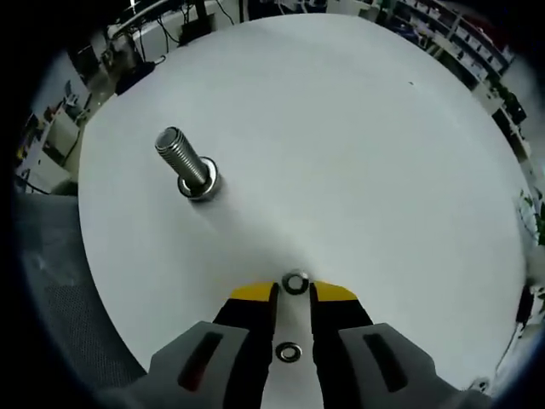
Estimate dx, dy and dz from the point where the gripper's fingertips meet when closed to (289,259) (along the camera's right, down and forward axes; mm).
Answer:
(-9, -15, 3)

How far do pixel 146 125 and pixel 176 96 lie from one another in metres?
0.061

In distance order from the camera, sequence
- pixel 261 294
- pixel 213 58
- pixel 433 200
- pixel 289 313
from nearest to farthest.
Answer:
pixel 261 294
pixel 289 313
pixel 433 200
pixel 213 58

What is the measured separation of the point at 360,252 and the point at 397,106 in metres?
0.216

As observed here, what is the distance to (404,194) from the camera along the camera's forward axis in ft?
0.498

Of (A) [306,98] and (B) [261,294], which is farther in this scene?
(A) [306,98]

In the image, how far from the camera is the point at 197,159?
11.2 centimetres

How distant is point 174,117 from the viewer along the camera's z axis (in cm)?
17.5

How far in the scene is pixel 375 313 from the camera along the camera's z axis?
0.383 feet

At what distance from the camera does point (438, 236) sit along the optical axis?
0.139m

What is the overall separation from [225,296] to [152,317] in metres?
0.084

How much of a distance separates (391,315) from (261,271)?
120mm

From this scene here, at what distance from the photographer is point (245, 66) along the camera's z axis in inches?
8.34

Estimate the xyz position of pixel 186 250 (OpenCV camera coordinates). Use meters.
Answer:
(-0.082, 0.038, 0.128)

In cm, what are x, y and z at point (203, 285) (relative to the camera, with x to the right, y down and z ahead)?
(-6.5, 6.3, 12.1)

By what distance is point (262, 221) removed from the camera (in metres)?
0.139

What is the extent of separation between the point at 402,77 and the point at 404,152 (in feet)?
0.740

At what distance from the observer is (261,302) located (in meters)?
0.082

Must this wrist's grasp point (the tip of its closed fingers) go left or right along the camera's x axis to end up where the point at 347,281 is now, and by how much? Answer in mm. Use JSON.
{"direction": "right", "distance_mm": 36}

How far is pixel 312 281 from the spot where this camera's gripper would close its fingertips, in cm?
0.9

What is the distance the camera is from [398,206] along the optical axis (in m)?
0.148

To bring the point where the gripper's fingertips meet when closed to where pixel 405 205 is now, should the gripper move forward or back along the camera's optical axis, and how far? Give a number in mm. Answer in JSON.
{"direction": "forward", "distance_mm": 21}

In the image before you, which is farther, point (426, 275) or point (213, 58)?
point (213, 58)

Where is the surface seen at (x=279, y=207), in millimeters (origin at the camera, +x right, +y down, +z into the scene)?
(-5, 2, 143)

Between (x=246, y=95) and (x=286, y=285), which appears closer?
(x=286, y=285)

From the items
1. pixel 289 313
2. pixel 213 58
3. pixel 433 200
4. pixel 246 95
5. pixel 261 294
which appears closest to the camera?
pixel 261 294

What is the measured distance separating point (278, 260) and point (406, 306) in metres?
0.126
